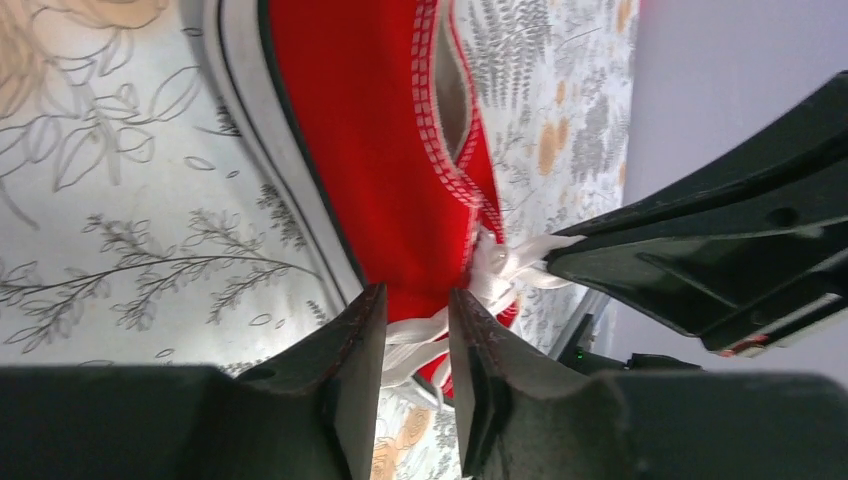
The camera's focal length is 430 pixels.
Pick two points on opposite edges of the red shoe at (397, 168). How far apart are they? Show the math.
True size ≈ 7.6 cm
Edges: (298, 216), (481, 129)
Apparent size = √((481 - 298)² + (216 - 129)²) = 203 px
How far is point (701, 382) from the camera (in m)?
0.033
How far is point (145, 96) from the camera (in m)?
0.115
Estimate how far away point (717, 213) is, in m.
0.154
